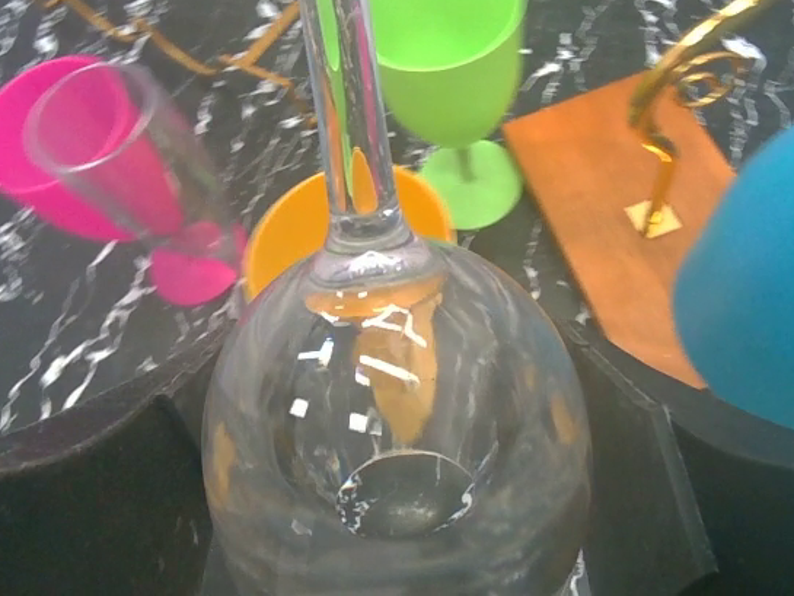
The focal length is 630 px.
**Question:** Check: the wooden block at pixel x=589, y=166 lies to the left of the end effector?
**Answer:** No

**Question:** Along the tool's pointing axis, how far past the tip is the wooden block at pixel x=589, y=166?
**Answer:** About 22.9 centimeters.

